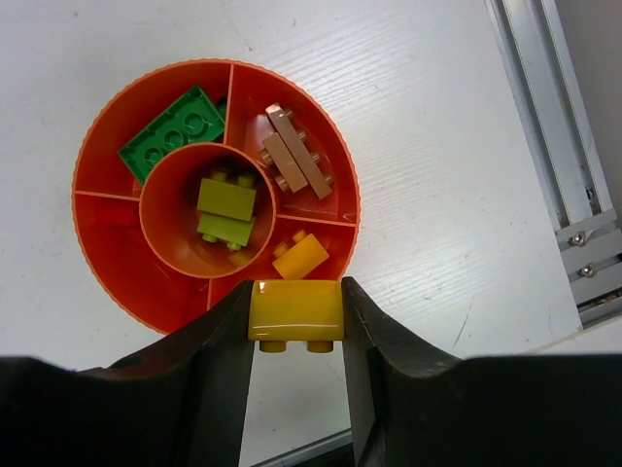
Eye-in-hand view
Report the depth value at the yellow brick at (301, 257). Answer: Looks like 23.9 cm.
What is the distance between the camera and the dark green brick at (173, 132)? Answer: Roughly 22.4 cm from the viewpoint.
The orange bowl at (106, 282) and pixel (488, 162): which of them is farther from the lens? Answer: The farther one is pixel (488, 162).
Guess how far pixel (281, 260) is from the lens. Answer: About 23.9 cm from the camera.
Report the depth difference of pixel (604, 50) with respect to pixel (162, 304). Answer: by 7.8 cm
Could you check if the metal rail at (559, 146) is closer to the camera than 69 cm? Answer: yep
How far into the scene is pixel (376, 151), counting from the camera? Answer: 29.3 cm.
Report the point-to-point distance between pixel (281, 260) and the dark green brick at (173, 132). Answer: roughly 9.9 cm
